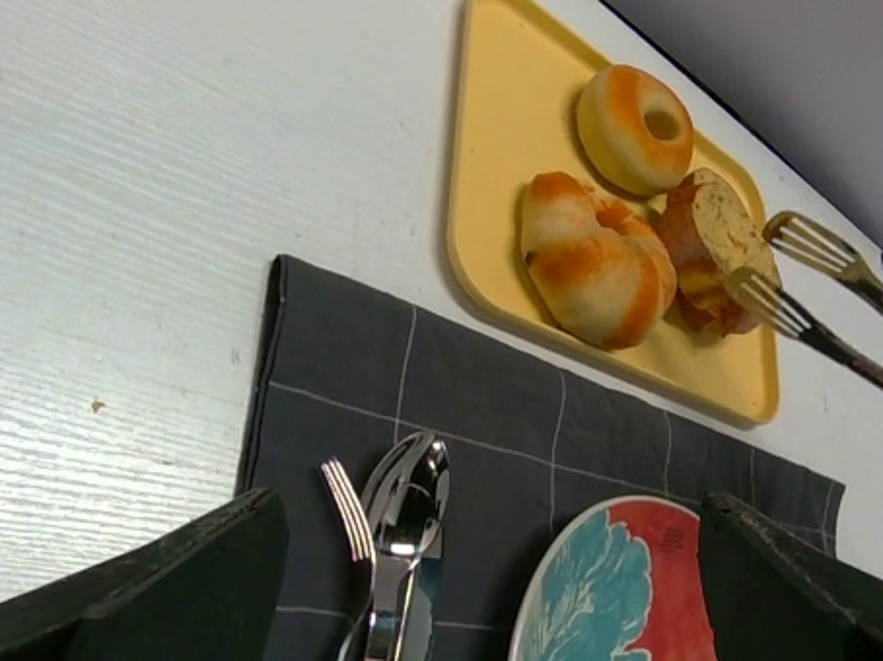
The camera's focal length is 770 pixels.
How far ahead of your fingertips is the bread at (598, 261), counting only the way the gripper faces?

approximately 24.3 cm

Sideways distance, fingertips to the bread at (598, 261)?

right by 4.7 cm

